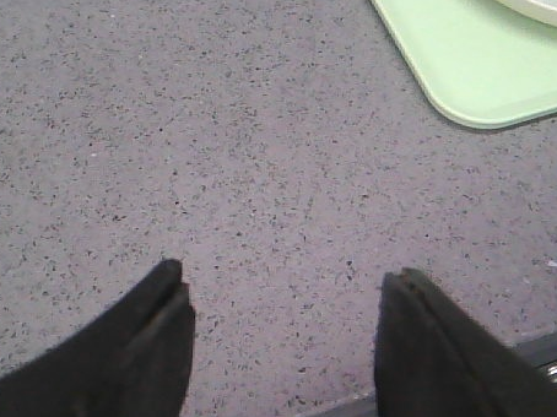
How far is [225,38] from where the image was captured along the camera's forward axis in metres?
0.395

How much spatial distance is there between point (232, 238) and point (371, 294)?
7.8 cm

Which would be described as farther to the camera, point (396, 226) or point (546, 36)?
point (546, 36)

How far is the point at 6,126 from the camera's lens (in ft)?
1.196

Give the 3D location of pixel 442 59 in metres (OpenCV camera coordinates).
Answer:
(0.105, -0.095, 0.378)

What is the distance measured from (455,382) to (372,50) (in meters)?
0.326

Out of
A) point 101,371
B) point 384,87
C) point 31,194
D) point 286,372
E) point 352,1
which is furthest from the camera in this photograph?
point 352,1

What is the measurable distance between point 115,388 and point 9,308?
0.840ft

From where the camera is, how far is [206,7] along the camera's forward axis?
411 mm

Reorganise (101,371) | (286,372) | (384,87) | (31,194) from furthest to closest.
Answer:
(384,87), (31,194), (286,372), (101,371)

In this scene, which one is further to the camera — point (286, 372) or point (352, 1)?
point (352, 1)

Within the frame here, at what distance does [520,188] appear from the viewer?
13.07 inches

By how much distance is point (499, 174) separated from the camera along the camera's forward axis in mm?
337

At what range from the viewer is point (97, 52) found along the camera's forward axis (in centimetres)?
39.3

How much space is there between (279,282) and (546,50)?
0.759 feet

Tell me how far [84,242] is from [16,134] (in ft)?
0.292

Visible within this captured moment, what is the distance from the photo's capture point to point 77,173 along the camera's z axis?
0.346 metres

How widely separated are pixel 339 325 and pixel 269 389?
4.5cm

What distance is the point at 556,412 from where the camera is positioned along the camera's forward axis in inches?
2.87

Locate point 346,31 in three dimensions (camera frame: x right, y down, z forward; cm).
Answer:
(4.6, -11.9, 39.5)

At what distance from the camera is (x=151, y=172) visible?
0.345 metres

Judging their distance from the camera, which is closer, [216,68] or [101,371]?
[101,371]

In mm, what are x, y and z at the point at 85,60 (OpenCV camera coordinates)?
(-125, -96, 389)
